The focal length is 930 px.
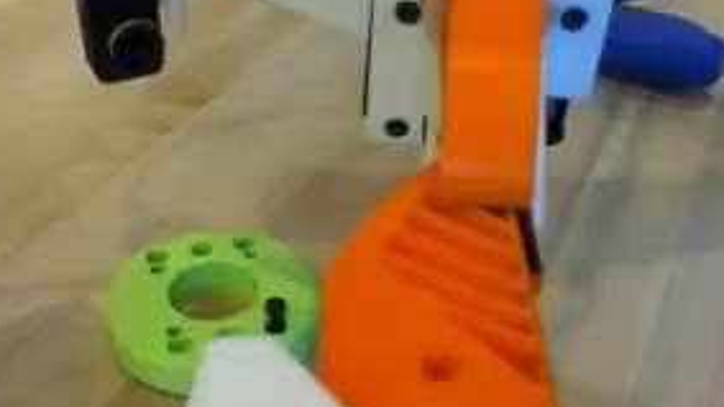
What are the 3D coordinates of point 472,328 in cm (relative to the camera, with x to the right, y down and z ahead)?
(1.7, 1.9, 14.3)

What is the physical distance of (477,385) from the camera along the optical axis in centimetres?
13.2

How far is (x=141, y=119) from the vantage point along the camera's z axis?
549mm

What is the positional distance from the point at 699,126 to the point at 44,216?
38.3cm

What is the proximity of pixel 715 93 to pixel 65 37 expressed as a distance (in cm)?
42.7

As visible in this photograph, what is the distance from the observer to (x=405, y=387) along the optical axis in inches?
5.27

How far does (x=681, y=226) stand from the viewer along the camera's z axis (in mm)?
484

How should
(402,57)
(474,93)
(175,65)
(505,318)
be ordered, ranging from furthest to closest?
(175,65), (402,57), (474,93), (505,318)

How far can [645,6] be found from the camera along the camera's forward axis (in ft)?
2.373

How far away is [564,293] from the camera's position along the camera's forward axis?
437 mm

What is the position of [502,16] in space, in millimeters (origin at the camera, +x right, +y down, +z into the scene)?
(28, -37, 183)

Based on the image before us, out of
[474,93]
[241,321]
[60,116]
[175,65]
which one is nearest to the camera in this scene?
[474,93]

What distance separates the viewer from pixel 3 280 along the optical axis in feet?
1.414

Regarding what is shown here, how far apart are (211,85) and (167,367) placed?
256mm

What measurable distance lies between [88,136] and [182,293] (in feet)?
0.524

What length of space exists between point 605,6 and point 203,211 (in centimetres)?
27.4

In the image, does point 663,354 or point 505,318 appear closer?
point 505,318

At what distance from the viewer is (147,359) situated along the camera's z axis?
0.370 m

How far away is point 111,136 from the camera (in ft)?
1.745

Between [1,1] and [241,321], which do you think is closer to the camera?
[241,321]

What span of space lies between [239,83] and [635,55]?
0.252 m

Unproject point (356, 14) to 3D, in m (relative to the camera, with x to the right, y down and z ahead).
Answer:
(-0.001, -0.059, 0.294)
